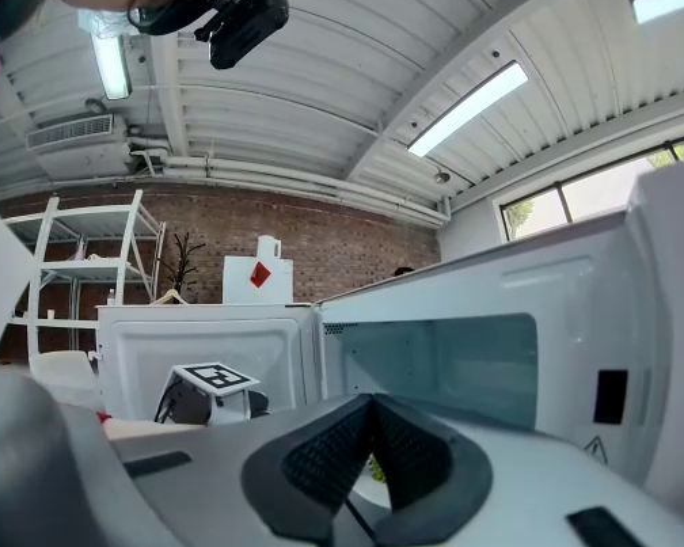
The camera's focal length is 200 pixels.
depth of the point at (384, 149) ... 216 cm
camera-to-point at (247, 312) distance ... 27 cm
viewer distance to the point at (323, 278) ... 238 cm
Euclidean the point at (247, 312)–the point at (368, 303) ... 18 cm
